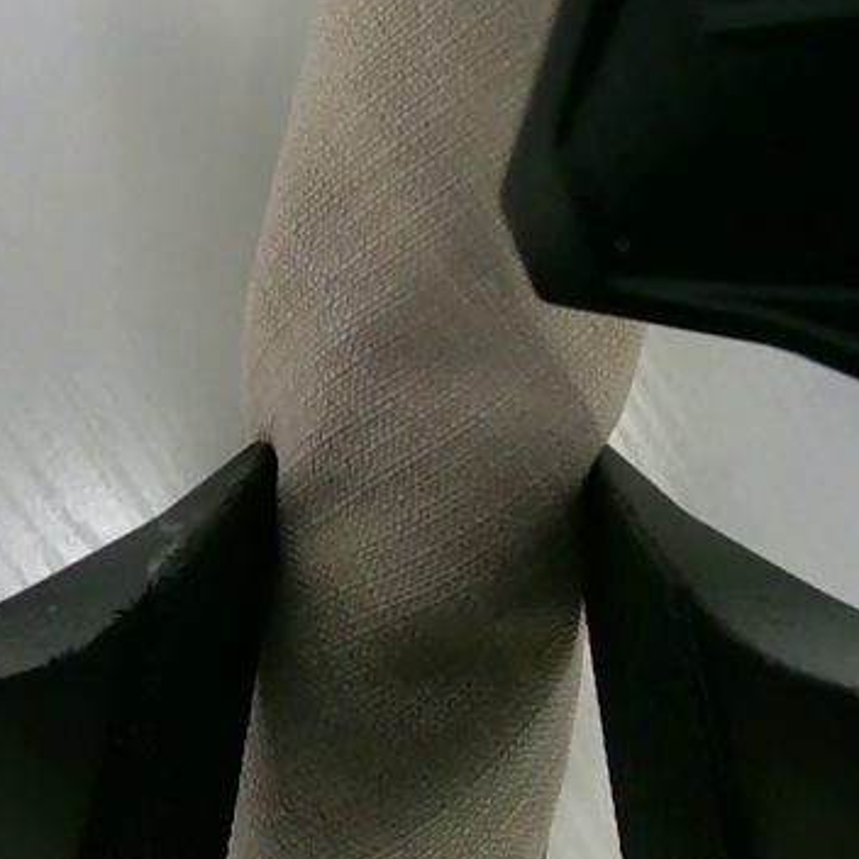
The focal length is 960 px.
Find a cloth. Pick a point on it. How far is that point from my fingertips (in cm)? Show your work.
Where the fingertips would meet: at (417, 453), depth ≈ 14.9 cm
Cloth: at (433, 408), depth ≈ 12.1 cm
Ahead = object depth - fingertip depth = 12.1 - 14.9 = -2.8 cm
Right of the fingertips ≈ 0.2 cm
Down from the fingertips ≈ -0.9 cm
Distance = √(ahead² + right² + down²) = √((-2.8)² + 0.2² + (-0.9)²) = 2.9 cm
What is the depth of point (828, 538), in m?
0.16
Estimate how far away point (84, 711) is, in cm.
6.8
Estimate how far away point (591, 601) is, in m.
0.13
